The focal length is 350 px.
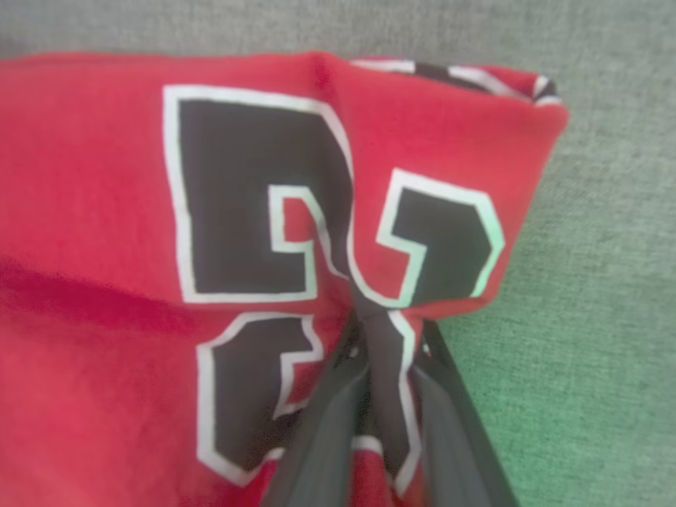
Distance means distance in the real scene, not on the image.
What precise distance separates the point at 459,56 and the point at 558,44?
0.94 inches

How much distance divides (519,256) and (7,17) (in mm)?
161

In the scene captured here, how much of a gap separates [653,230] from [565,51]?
0.050 m

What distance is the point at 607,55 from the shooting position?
0.244 feet

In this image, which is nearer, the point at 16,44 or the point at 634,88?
the point at 634,88

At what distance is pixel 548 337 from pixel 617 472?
46 millimetres

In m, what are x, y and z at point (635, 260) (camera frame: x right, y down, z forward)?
(0.075, 0.002, 0.079)

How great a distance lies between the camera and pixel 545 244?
83mm

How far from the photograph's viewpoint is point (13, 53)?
0.346 feet

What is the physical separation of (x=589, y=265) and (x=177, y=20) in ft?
0.409

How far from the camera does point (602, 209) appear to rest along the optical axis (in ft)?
0.258

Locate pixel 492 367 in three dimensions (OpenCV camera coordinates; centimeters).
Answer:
(4.2, 3.1, 9.0)

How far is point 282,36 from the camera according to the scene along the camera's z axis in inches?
3.52

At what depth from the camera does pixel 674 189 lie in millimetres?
75

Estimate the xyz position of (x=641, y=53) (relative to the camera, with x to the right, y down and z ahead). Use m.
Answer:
(0.073, -0.049, 0.073)

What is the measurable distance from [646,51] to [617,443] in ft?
0.337

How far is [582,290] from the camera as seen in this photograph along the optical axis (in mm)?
82

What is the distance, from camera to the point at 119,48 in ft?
0.323

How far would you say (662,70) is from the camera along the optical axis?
0.237 feet

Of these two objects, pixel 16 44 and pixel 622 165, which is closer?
pixel 622 165
